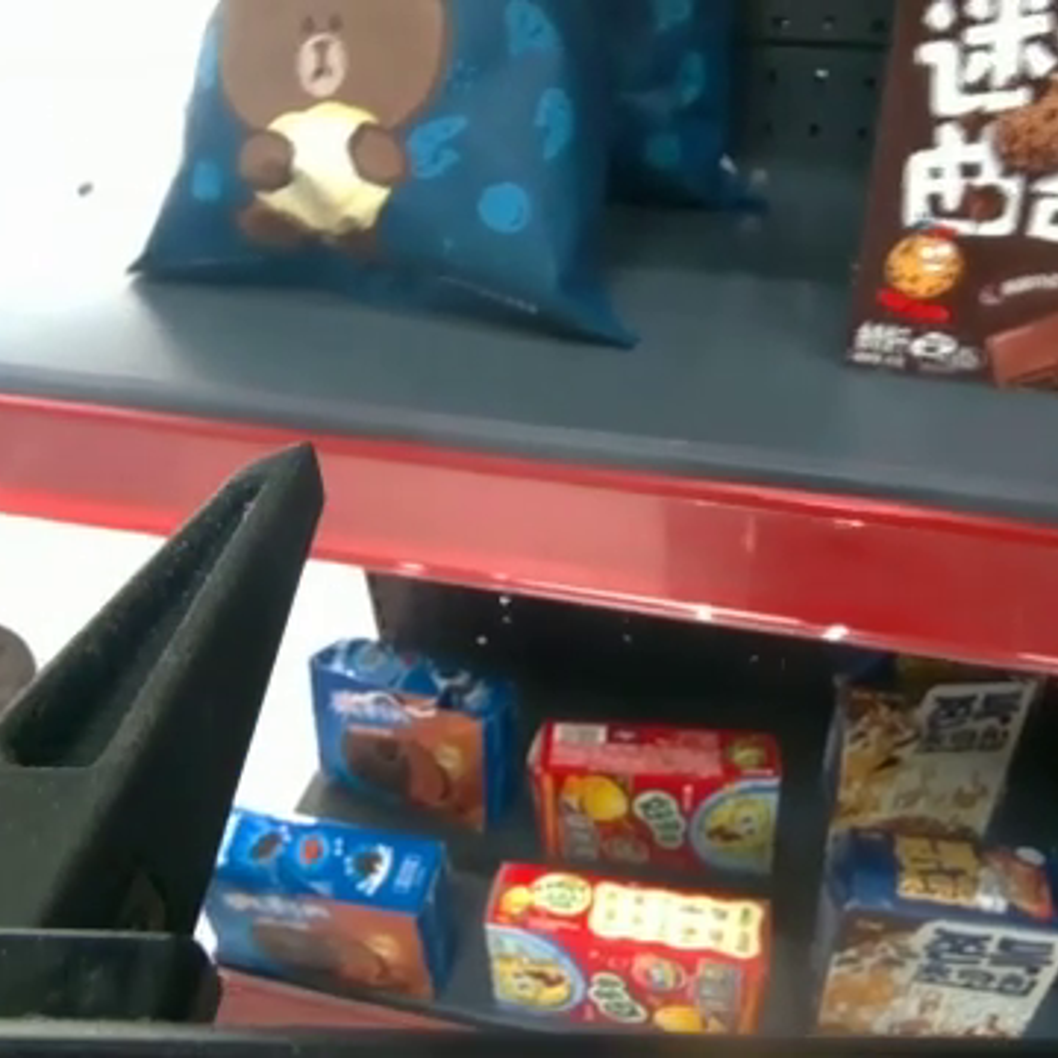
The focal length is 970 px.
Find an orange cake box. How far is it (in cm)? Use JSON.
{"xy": [621, 953], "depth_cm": 51.9}
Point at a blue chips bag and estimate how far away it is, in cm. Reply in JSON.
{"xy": [398, 119], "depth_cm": 31.2}
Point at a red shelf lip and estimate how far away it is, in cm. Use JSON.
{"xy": [783, 559], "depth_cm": 28.3}
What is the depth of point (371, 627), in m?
0.840
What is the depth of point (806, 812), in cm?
66.6
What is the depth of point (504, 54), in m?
0.308
